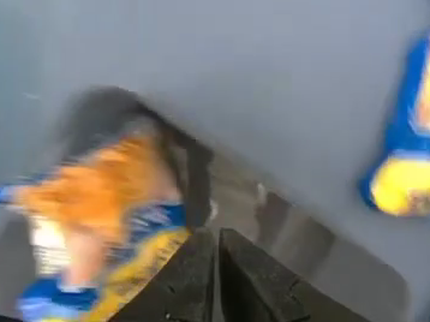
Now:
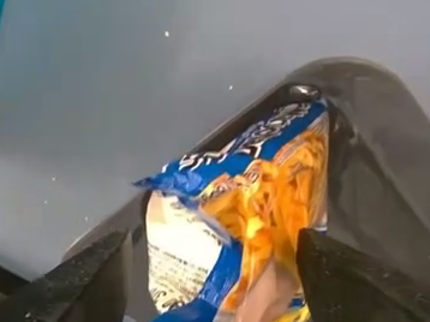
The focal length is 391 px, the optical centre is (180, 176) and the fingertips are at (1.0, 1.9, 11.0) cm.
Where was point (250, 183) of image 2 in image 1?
[54, 182]
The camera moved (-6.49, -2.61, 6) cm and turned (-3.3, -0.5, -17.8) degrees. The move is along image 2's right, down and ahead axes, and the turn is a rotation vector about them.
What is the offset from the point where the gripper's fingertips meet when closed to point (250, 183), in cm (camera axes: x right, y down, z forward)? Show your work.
Match in image 1: (54, 182)
Lens distortion: small
Corrected for the turn = (54, 182) rotated by (3.3, 0.5, 17.8) degrees = (65, 122)
Parallax in x = 65 - 250 = -185 px
Pixels from centre = 65 - 180 = -115 px
Depth = (focal length * move right - pixels from centre * move ahead) / parallax = (391 * (-6.49) - (-115) * 6) / (-185) = (-2537.59 - (-690)) / (-185) = -1847.59 / (-185) = 10.0 cm
Right of the camera = (x - centre x) * depth / focal length = (250 - 180) * 10.0 / 391 = 1.8 cm
Down from the camera = (y - centre y) * depth / focal length = (183 - 176) * 10.0 / 391 = 0.2 cm
Offset = (right, down, depth) - fingertips = (1.8, 0.2, 10.0) - (1.0, 1.9, 11.0) = (0.8, -1.7, -1.0) cm
Would closing now pinch that exact spot? no
